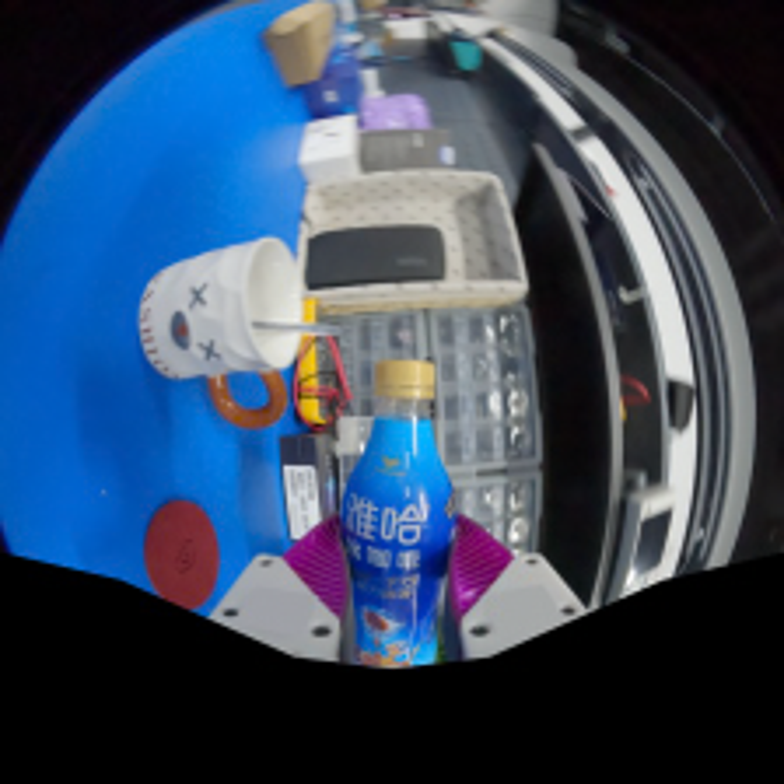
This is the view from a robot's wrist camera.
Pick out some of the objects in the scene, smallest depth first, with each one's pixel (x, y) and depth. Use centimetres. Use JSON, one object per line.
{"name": "white mug", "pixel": [197, 316], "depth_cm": 13.1}
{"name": "red round coaster", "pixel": [180, 551], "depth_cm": 15.2}
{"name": "black box with label", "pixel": [306, 463], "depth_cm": 36.0}
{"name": "white box", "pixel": [330, 152], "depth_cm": 39.9}
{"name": "yellow multimeter", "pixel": [309, 365], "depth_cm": 40.6}
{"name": "black computer monitor", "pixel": [579, 369], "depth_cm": 43.1}
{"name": "clear plastic organizer box", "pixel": [488, 432], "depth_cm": 48.3}

